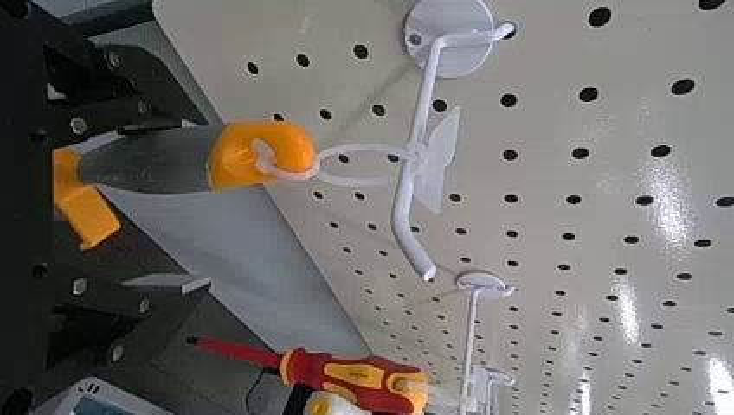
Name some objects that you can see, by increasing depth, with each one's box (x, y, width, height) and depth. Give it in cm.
white metal hook: [391, 22, 123, 258], 8.1 cm
white pegboard: [156, 0, 578, 415], 16.8 cm
white metal hook: [457, 271, 59, 144], 25.7 cm
white metal hook: [485, 370, 31, 45], 37.7 cm

